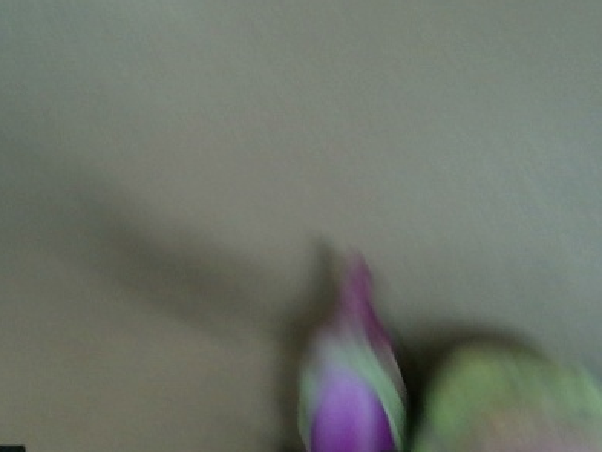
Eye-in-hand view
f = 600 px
Distance of pixel (201, 29) from the lens?
A) 59.8cm B) 36.1cm C) 21.8cm
Answer: C)
Where along the depth axis is pixel (77, 333), counting from the camera?
A) 23.4cm B) 39.3cm
Answer: A)
What's the camera depth reading for pixel (559, 16)?
A) 22.1cm B) 10.2cm C) 6.9cm D) 15.0cm
Answer: A)
Guess how far pixel (42, 451) is from the lens.
A) 8.1cm B) 41.6cm C) 14.0cm D) 24.1cm
Answer: D)
What's the depth of pixel (437, 443) in this frame?
A) 33.5cm B) 12.8cm C) 20.7cm
Answer: C)
If you stretched a string from pixel (313, 271) straight to pixel (457, 336), how long would it be?
A) 3.2cm B) 1.6cm C) 6.3cm
Answer: C)
distance from camera to pixel (313, 271)?
A) 10.8cm B) 50.8cm C) 110.4cm D) 23.4cm
Answer: D)
